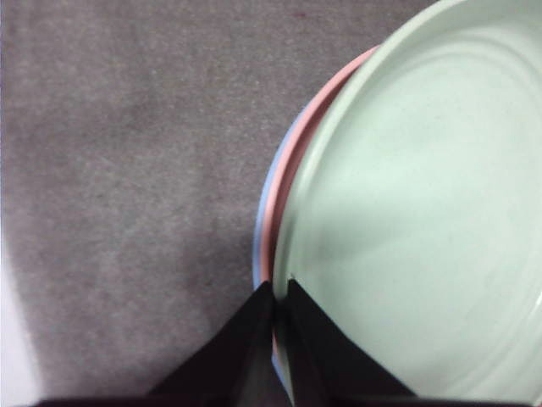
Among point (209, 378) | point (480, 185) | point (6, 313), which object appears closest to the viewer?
point (209, 378)

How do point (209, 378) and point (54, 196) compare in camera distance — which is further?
point (54, 196)

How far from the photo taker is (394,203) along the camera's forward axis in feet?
0.51

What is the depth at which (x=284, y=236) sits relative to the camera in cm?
10.5

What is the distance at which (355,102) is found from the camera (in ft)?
0.39

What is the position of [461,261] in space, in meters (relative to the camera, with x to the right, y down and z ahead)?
(0.084, 0.027, 0.176)

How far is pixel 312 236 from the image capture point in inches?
5.52

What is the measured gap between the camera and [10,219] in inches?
5.73

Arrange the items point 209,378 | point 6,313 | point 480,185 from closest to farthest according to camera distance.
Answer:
point 209,378 < point 6,313 < point 480,185

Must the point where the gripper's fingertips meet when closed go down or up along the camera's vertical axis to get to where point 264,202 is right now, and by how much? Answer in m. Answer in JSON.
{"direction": "up", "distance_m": 0.030}

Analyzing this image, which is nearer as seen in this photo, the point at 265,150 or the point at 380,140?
the point at 380,140

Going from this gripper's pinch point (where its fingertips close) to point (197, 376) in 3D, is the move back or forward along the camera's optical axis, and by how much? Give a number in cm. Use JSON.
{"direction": "back", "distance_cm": 5.1}

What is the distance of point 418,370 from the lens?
0.17m

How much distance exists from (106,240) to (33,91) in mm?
65

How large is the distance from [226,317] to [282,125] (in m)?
0.09

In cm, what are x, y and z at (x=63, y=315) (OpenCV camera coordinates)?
(-8.3, 4.4, 15.0)

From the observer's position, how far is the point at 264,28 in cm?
18.6

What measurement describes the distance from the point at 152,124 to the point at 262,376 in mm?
114

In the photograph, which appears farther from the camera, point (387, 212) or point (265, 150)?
point (265, 150)

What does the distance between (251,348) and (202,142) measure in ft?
0.36

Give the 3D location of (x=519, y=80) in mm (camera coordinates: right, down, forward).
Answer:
(103, -52, 164)

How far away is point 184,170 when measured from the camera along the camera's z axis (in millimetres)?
169

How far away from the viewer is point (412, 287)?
166 millimetres

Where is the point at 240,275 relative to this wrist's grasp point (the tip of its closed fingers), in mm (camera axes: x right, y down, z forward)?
(-18, 4, 52)

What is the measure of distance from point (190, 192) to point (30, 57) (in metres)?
0.08

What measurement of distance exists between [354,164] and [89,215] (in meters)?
0.11

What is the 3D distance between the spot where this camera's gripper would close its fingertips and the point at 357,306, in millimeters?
46
